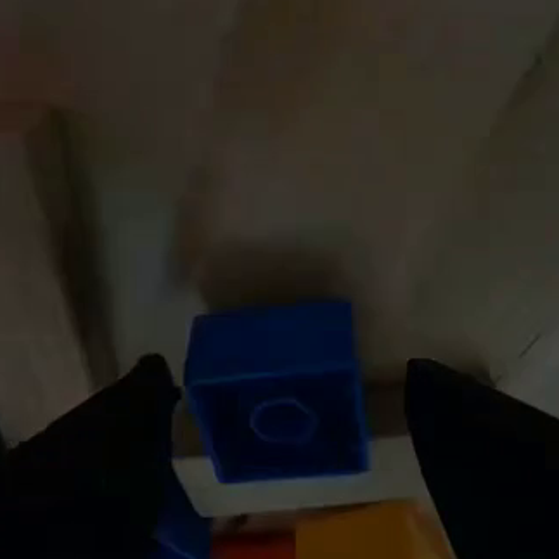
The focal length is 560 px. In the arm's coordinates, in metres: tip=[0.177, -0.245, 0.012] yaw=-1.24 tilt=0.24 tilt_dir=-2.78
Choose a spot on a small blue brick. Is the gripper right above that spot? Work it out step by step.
Small blue brick: pixel (272, 402)
Spot straight below the gripper: (296, 384)
Offset right in the picture ≈ -0.005 m
Offset up in the picture ≈ -0.002 m
Picture right, in the arm's axes = (cos(yaw), sin(yaw)) = (cos(-1.24), sin(-1.24)) = (0.325, -0.946)
Picture up, in the arm's axes = (-sin(yaw), cos(yaw)) = (0.946, 0.325)
Move = offset right × picture right + offset up × picture up = -0.005 × (0.325, -0.946) + (-0.002) × (0.946, 0.325) = (-0.004, 0.004) m
Goal = tip + move = (0.177, -0.245) + (-0.004, 0.004) = (0.173, -0.241) m
Length of the move = √((-0.004)² + 0.004²) = 0.006 m
Lined up (within 0.02 m)? 0.006 < 0.02, so yes
